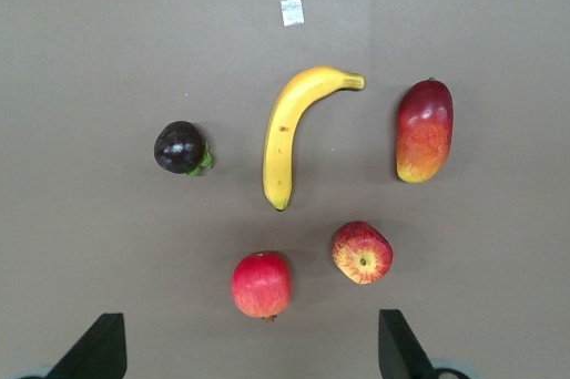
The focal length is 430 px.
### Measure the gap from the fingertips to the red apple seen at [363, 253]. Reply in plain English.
35.6 centimetres away.

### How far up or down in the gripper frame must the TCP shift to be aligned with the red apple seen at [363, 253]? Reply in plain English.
The gripper's vertical error to the red apple seen at [363, 253], expressed in its own frame, is 7.7 centimetres down.

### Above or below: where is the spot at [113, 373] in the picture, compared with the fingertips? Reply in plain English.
In the picture, the spot at [113, 373] is below the fingertips.

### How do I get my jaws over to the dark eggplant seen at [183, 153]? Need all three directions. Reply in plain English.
10.3 centimetres to the left, 3.9 centimetres up and 33.3 centimetres forward to reach the dark eggplant seen at [183, 153].

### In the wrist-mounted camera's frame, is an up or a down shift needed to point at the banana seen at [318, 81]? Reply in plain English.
Go up to aim at the banana seen at [318, 81].

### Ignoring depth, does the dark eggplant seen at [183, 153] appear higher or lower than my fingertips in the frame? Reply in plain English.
The dark eggplant seen at [183, 153] is higher in the frame.

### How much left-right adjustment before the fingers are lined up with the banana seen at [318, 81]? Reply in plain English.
My estimate is 5.2 centimetres to the right.

